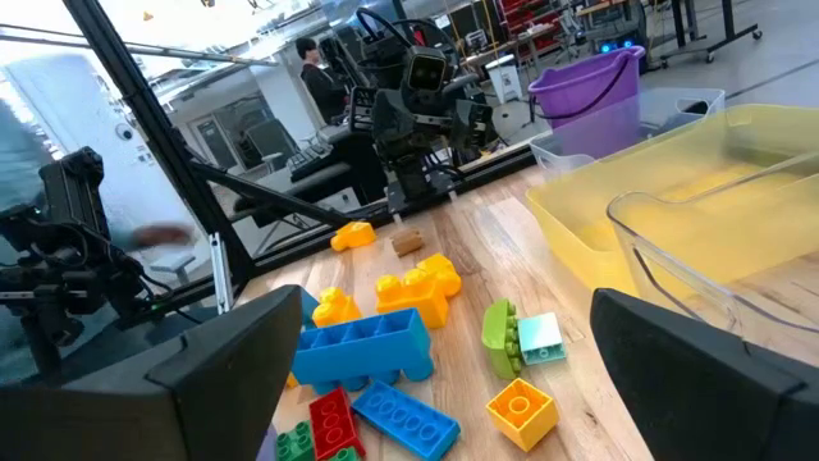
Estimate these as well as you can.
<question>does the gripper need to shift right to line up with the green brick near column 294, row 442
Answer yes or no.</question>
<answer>No</answer>
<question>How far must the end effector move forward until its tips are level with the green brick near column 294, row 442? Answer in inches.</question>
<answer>Ignoring sideways offset, the green brick near column 294, row 442 is ahead of the fingertips along the gripper's pointing direction by 6 in.</answer>
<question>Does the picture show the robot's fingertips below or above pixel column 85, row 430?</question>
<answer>The robot's fingertips appear above pixel column 85, row 430 in the picture.</answer>
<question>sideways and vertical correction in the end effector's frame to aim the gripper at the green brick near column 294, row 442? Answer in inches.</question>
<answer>Aligning the claw with the green brick near column 294, row 442 in the end effector's frame takes 4 in left and 8 in down.</answer>
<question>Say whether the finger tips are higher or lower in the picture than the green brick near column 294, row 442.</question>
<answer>The finger tips are higher in the picture.</answer>
